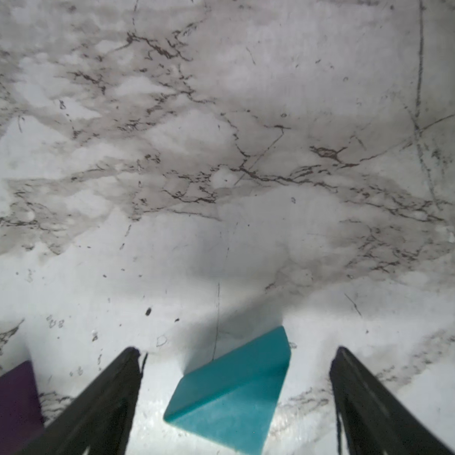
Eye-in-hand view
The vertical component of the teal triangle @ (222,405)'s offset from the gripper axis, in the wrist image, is 0.020 m down.
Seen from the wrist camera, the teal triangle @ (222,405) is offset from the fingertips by 0.007 m to the left.
